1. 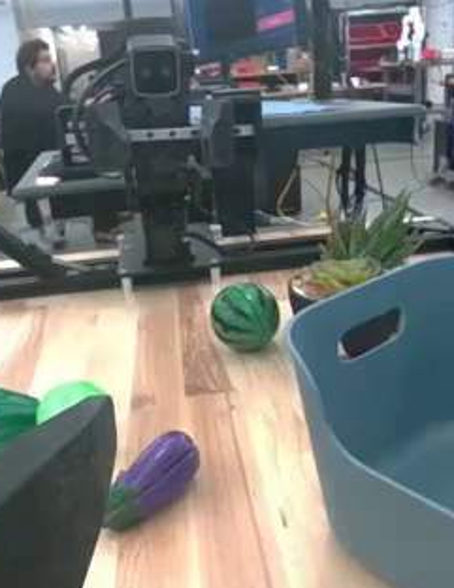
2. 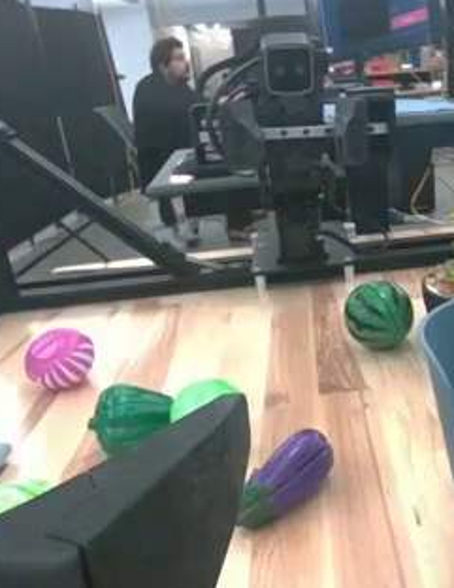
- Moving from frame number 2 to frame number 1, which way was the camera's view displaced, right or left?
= right
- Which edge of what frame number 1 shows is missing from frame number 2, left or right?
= right
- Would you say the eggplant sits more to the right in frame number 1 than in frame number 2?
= no
